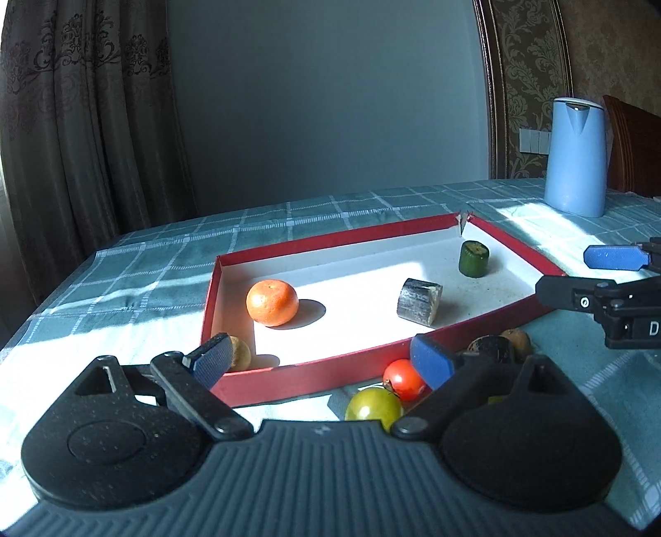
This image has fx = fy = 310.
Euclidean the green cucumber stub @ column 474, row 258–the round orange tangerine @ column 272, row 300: 203mm
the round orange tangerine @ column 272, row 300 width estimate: 44mm
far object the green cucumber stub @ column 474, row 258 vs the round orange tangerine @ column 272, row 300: the green cucumber stub
